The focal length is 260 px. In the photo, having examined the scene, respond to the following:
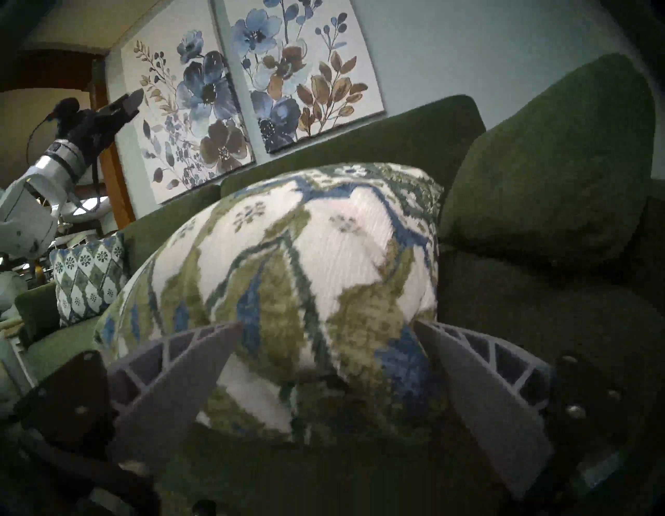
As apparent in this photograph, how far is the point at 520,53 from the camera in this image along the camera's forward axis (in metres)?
0.836

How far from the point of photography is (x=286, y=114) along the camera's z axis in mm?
1180

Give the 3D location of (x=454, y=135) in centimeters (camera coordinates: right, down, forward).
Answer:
(37.6, -36.0, 70.8)

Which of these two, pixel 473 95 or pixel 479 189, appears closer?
pixel 479 189

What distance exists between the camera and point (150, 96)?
4.463ft

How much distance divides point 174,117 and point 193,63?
0.333 metres

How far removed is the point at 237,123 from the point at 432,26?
3.402 feet

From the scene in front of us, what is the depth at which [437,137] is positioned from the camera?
2.366ft

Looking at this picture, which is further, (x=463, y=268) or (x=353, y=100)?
(x=353, y=100)

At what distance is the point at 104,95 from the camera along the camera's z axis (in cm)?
151.0

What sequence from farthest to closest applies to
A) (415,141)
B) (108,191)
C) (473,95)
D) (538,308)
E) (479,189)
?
(108,191)
(473,95)
(415,141)
(479,189)
(538,308)

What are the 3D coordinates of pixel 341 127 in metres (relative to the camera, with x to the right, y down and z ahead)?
(0.061, -0.595, 1.133)

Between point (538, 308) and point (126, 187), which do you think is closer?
point (538, 308)

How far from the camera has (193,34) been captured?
3.839 feet

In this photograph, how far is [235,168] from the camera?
1342mm

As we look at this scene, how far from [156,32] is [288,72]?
1.054 m

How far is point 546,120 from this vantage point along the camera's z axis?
26.2 centimetres

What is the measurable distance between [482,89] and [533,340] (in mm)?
1176

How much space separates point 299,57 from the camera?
1.081 m

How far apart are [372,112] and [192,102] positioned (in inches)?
40.09

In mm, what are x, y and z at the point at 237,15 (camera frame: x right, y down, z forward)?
(-476, -1251, 1080)

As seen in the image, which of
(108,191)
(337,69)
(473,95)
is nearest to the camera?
(473,95)

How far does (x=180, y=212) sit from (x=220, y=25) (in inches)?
42.57
